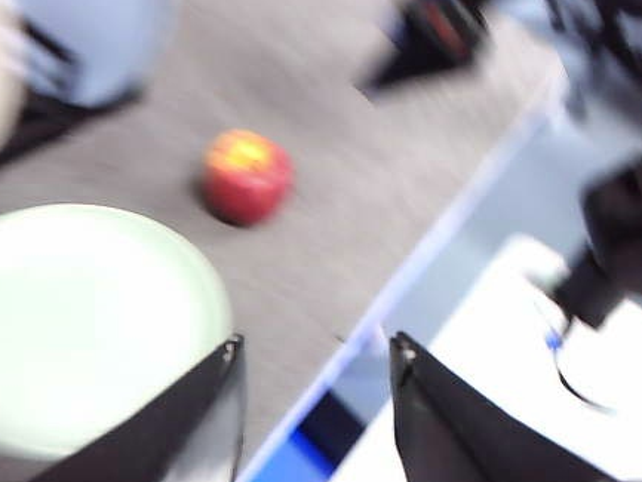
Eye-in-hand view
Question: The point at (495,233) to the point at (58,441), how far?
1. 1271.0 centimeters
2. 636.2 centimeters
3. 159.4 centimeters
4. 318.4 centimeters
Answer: 3

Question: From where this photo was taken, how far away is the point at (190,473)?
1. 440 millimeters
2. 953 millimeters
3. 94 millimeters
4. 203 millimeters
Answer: 3

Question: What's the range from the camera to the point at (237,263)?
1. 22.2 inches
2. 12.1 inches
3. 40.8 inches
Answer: 1

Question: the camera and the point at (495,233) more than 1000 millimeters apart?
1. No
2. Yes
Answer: 2

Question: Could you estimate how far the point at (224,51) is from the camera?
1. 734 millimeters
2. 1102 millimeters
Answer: 1

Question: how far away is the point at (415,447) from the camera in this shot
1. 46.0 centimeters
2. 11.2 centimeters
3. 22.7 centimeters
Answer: 2

